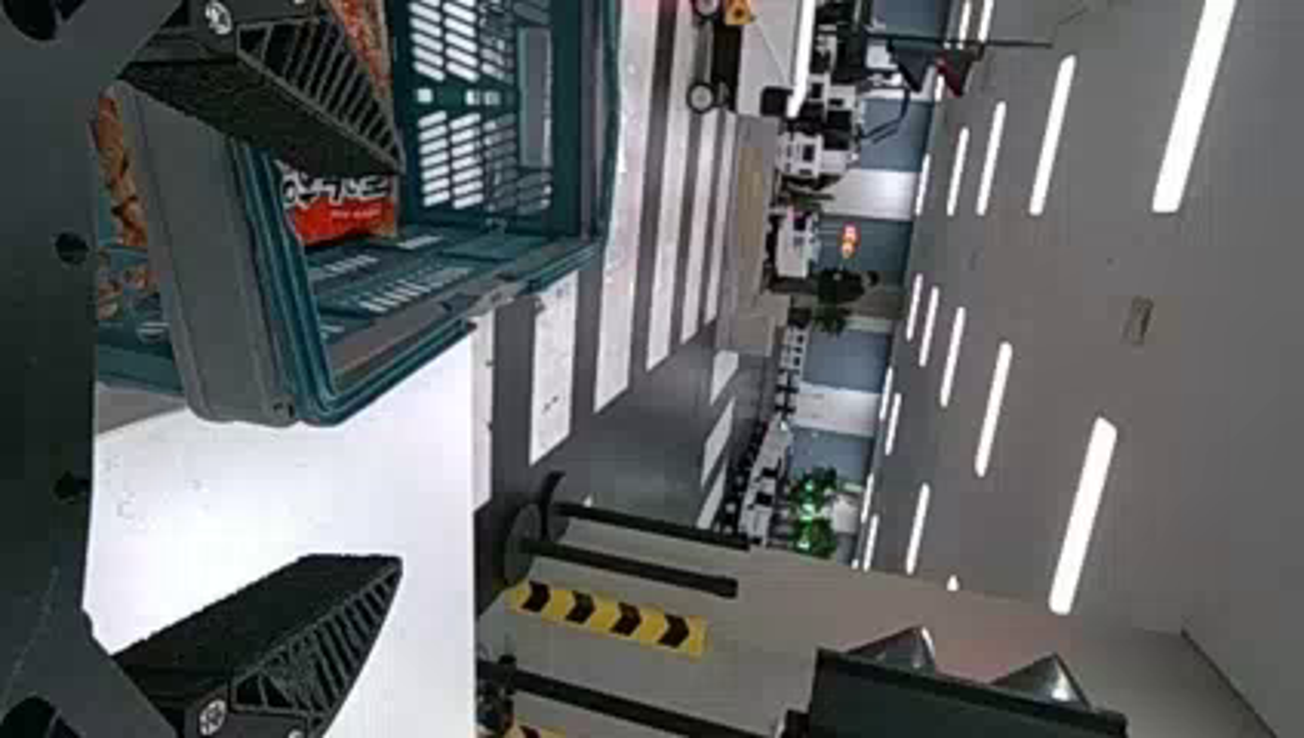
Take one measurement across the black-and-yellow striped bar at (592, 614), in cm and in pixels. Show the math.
Real size ≈ 80.1 cm
Endpoints: (508, 595), (706, 640)
Apparent size = √((706 - 508)² + (640 - 595)²) = 203 px
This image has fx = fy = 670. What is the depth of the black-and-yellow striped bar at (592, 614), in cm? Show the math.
Depth = focal length · real size / apparent size = 670 · 80.1 / 203 = 264.4 cm
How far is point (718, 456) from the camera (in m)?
8.34
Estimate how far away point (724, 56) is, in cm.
416.1
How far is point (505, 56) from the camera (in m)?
0.45
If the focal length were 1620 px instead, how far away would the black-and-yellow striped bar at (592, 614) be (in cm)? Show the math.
Depth = focal length · real size / apparent size = 1620 · 80.1 / 203 = 639.2 cm
